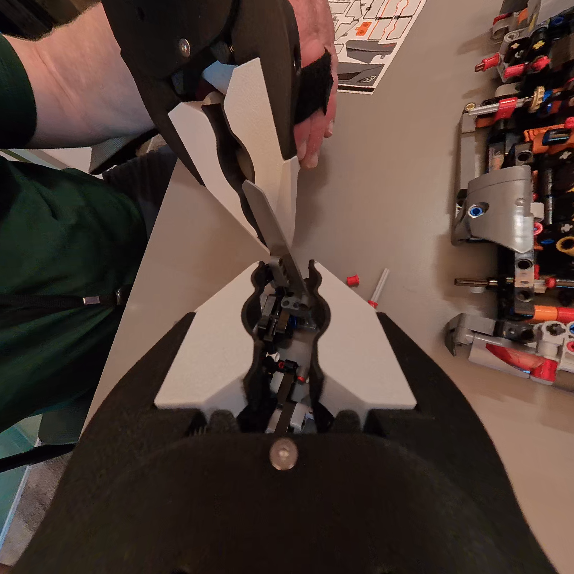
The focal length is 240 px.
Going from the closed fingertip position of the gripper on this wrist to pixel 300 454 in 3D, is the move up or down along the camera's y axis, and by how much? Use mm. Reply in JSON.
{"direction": "down", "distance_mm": 50}

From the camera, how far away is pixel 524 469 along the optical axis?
0.415 feet

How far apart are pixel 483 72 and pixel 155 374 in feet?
0.946

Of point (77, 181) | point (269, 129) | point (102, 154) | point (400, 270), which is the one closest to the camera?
point (269, 129)

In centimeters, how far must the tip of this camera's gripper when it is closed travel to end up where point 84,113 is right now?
32.2

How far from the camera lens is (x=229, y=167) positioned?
0.142m

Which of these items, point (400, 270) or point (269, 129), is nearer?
point (269, 129)

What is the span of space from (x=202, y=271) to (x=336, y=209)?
5.81 inches

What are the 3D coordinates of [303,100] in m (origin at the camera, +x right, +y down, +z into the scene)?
(0.009, -0.098, 0.126)

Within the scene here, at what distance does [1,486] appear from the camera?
1.530 metres

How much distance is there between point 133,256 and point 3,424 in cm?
21.4

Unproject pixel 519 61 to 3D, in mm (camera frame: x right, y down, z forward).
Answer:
(144, -139, 149)

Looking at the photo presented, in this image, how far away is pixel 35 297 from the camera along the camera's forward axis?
242 mm

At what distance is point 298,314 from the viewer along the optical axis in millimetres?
166

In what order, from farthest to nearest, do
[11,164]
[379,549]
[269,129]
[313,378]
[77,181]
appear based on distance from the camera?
[77,181] → [11,164] → [269,129] → [313,378] → [379,549]

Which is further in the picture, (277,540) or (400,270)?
(400,270)

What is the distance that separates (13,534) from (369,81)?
2560 mm

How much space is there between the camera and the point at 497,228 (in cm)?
11.8

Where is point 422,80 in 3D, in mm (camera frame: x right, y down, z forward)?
(113, -173, 202)

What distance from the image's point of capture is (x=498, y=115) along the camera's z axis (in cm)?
15.3

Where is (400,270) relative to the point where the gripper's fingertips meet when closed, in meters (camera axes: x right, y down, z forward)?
(0.082, 0.003, 0.022)

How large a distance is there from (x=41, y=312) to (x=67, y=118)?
222 mm

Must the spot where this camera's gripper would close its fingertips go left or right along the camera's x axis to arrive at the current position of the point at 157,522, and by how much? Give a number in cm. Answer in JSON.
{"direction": "left", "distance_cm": 2.2}

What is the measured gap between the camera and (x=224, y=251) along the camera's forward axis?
247 mm

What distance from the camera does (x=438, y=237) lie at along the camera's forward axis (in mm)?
169

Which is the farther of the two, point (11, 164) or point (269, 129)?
point (11, 164)
